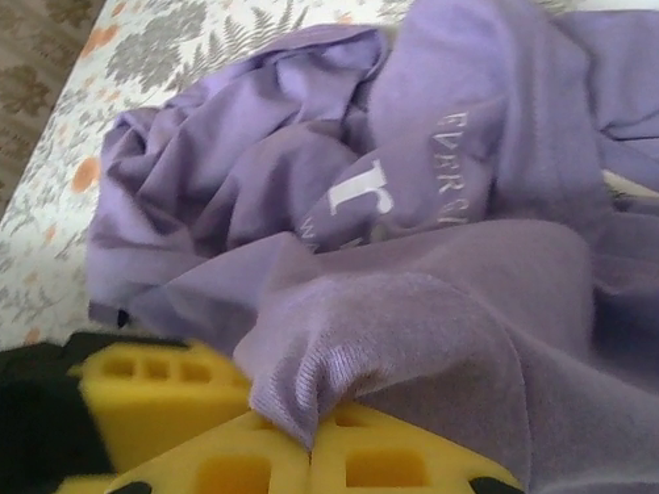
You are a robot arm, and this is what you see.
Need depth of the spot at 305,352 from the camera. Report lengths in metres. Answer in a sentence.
Measured from the camera, the spot at 305,352 is 0.082 metres away.

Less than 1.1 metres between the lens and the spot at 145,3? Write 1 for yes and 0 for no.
1

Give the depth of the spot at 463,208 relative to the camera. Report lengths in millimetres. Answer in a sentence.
Measured from the camera, the spot at 463,208 is 213 millimetres away.

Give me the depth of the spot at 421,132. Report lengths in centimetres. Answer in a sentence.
The spot at 421,132 lies at roughly 22.4 centimetres from the camera.

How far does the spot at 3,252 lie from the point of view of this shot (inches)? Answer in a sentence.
Seen from the camera, the spot at 3,252 lies at a depth of 21.0 inches.

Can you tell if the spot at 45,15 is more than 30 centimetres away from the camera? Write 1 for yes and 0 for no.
1

